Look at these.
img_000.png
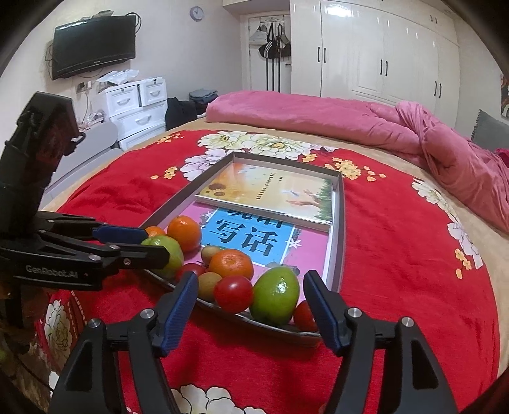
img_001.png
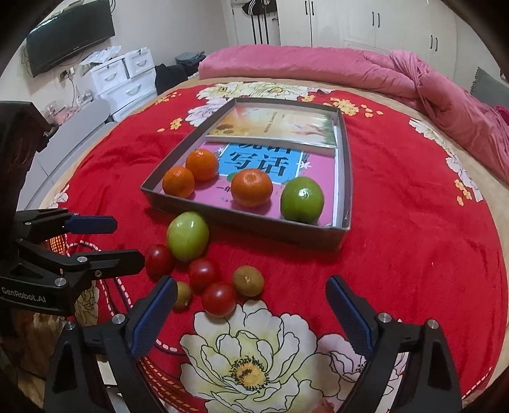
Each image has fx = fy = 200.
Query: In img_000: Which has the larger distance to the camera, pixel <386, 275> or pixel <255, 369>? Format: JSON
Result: {"answer": "pixel <386, 275>"}
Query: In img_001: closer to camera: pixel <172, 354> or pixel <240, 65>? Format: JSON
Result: {"answer": "pixel <172, 354>"}
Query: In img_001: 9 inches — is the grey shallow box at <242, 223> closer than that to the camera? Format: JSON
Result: {"answer": true}
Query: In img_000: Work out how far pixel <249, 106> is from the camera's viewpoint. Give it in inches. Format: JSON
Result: {"answer_in": 27.7}
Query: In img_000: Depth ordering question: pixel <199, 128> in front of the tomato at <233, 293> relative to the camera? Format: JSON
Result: {"answer": false}
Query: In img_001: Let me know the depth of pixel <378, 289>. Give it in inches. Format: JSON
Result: {"answer_in": 5.3}
